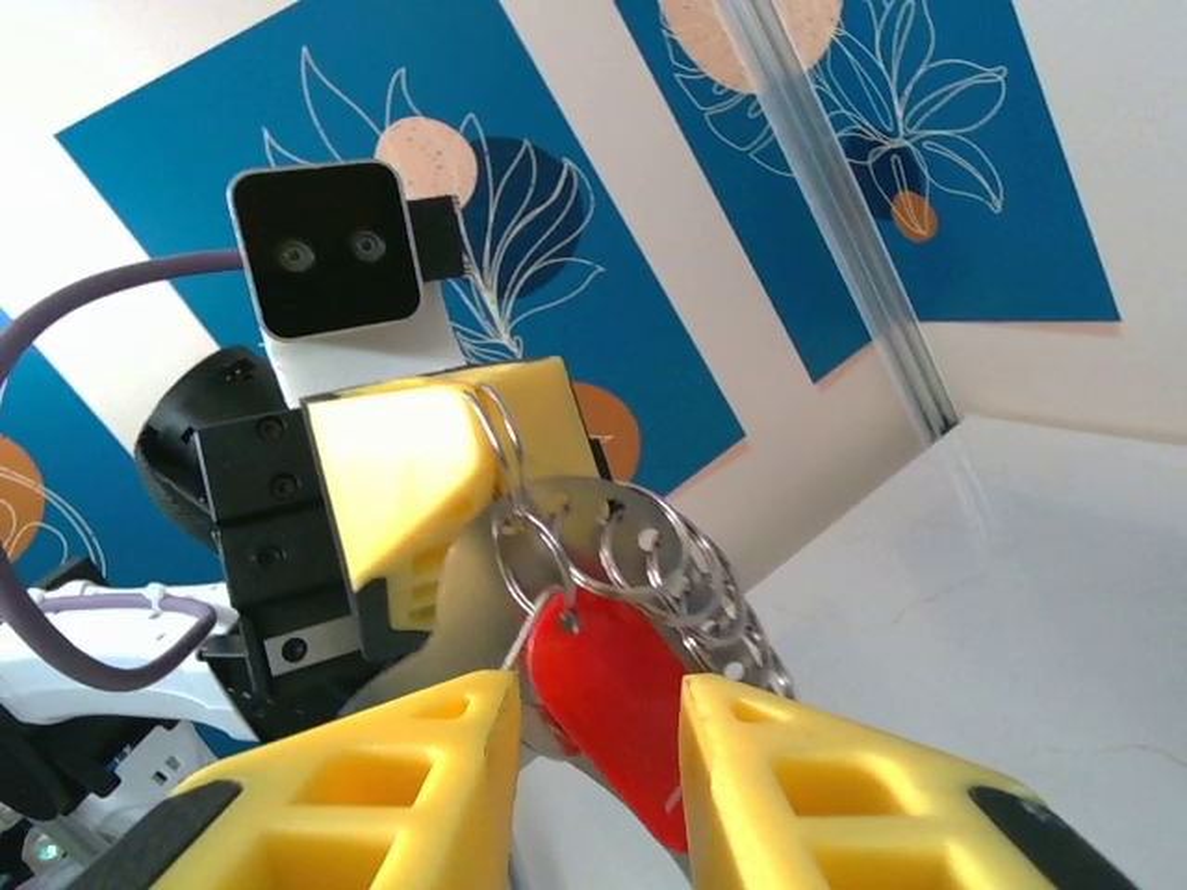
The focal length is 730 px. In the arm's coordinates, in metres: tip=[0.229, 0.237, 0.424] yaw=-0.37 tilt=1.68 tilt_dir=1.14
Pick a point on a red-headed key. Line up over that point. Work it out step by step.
Red-headed key: at (603, 672)
Where the gripper would land: below the picture
Offset right in the picture: about -0.002 m
Offset up in the picture: about 0.013 m
Picture right, in the arm's axes = (cos(yaw), sin(yaw)) = (cos(-0.37), sin(-0.37)) = (0.932, -0.362)
Picture up, in the arm's axes = (-sin(yaw), cos(yaw)) = (0.362, 0.932)
Move = offset right * picture right + offset up * picture up = -0.002 * (0.932, -0.362) + 0.013 * (0.362, 0.932) = (0.003, 0.013) m
Goal = tip + move = (0.229, 0.237) + (0.003, 0.013) = (0.232, 0.250) m
Distance to move = sqrt(0.003^2 + 0.013^2) = 0.013 m
Lined up to begin with (within 0.02 m)? 0.013 < 0.02, so yes
